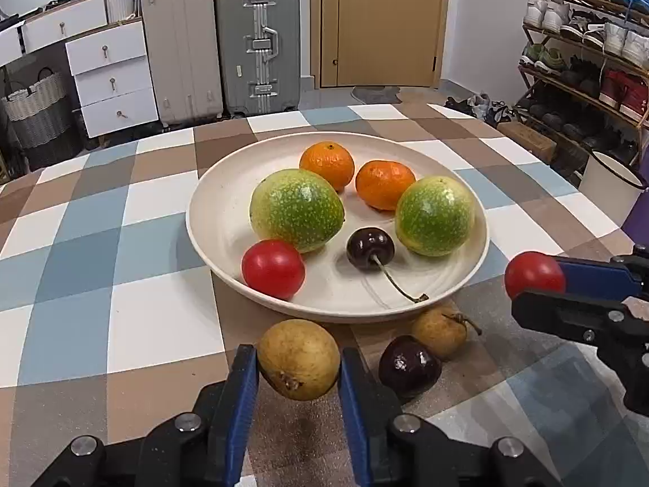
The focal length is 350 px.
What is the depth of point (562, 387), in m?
0.141
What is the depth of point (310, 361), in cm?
10.8
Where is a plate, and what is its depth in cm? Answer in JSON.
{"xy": [336, 293], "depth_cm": 19.0}
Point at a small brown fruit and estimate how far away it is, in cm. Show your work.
Location: (299, 357)
Endpoints: (285, 320), (314, 398)
Size in the image = sqrt((314 - 285)**2 + (398 - 320)**2) = 83 px
Actual size ~ 2.8 cm
Distance from the camera = focal length * actual size / size in the image = 350 * 2.8 / 83 = 11.8 cm
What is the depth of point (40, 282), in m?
0.200
